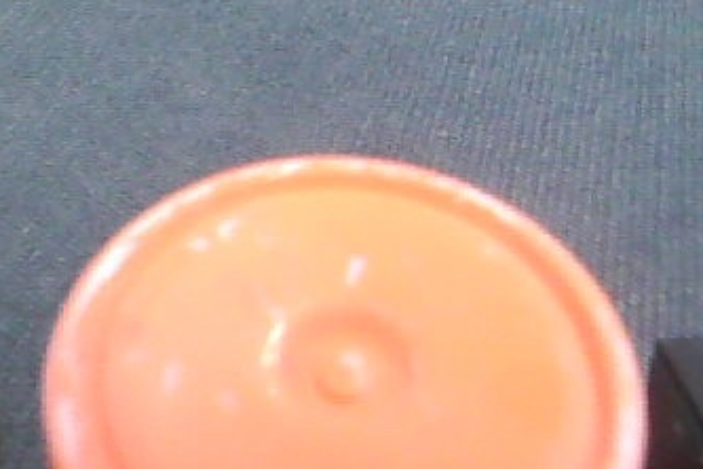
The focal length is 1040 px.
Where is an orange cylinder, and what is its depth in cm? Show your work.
Pixel: (345, 394)
Edge pixels: (45, 407), (642, 407)
Size in pixels = 642 - 45 = 597 px
True size ≈ 4.8 cm
Distance = focal length * true size / size in pixels = 1040 * 4.8 / 597 = 8.4 cm
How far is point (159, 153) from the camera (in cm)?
18.9
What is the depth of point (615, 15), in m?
0.233
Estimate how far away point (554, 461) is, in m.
0.079
